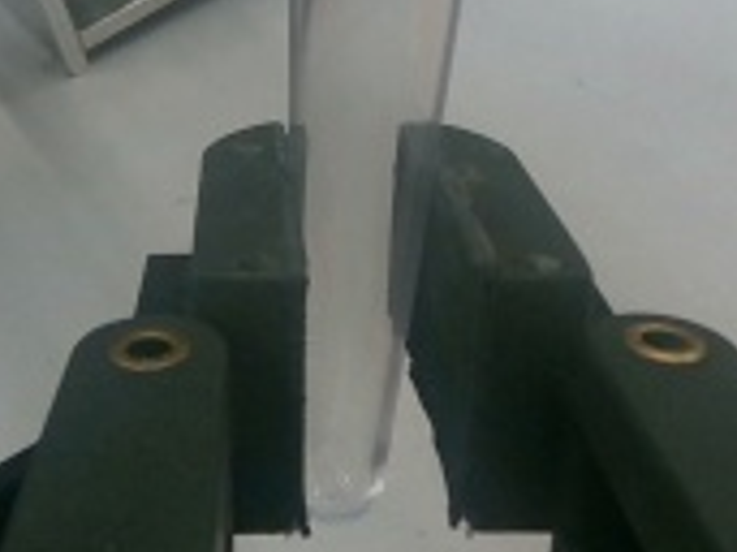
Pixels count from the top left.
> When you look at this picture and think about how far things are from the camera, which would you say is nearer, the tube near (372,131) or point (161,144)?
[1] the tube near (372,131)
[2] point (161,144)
1
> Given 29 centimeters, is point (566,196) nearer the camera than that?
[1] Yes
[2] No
1
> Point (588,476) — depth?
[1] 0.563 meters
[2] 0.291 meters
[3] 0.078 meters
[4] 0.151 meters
3
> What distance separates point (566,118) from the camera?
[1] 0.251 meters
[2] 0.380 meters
1
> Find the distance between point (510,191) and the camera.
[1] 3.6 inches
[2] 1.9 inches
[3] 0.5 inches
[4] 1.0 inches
1
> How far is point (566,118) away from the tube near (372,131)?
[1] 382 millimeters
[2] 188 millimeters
2
